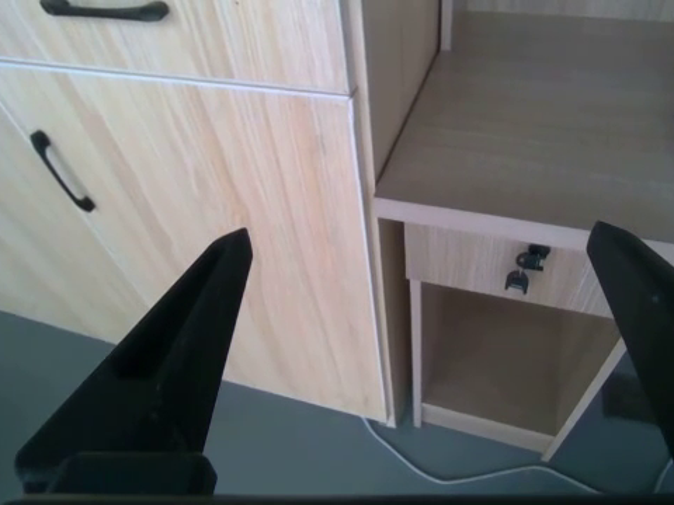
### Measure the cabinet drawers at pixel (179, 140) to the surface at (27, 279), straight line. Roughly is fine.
It's about 64 cm.

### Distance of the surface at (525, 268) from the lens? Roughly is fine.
Estimated at 45 cm.

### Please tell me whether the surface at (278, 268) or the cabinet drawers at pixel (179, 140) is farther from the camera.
That would be the surface at (278, 268).

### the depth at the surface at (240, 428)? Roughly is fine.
It's about 100 cm away.

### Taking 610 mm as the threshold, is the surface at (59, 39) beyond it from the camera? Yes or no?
No.

